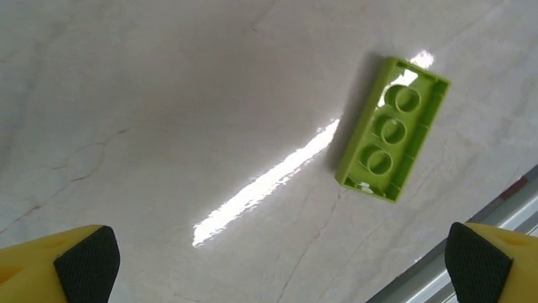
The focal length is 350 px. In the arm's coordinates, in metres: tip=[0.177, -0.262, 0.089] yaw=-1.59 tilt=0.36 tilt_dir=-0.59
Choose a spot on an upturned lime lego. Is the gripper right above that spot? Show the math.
Upturned lime lego: at (392, 128)
Spot straight below the gripper: (249, 162)
Gap right in the image ~ 0.068 m
Gap up in the image ~ 0.015 m
Image right, in the arm's axes = (cos(yaw), sin(yaw)) = (cos(-1.59), sin(-1.59)) = (-0.019, -1.000)
Image up, in the arm's axes = (-sin(yaw), cos(yaw)) = (1.000, -0.019)
Move = gap right * image right + gap up * image up = 0.068 * (-0.019, -1.000) + 0.015 * (1.000, -0.019) = (0.014, -0.068) m
Goal = tip + move = (0.177, -0.262) + (0.014, -0.068) = (0.191, -0.330) m
Length of the move = sqrt(0.014**2 + (-0.068)**2) = 0.069 m
Lined up (within 0.02 m)? 0.069 >= 0.02, so no
